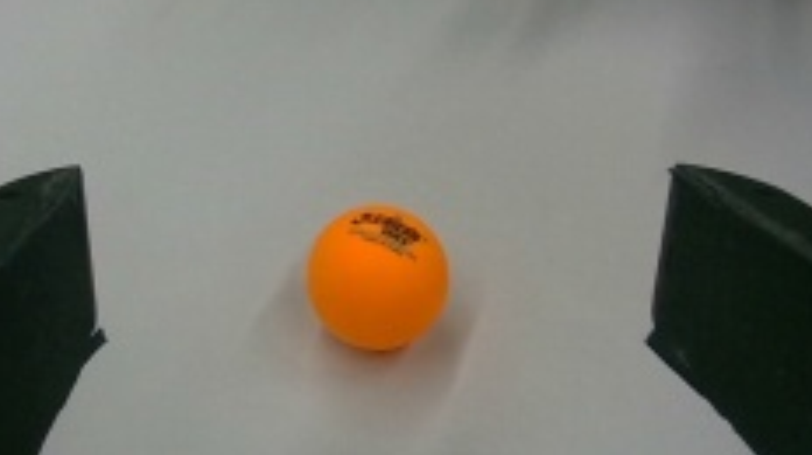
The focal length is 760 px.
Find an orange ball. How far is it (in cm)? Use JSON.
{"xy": [379, 264], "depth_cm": 19.7}
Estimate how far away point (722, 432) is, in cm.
19.7
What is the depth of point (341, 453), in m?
0.199
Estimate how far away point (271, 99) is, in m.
0.326
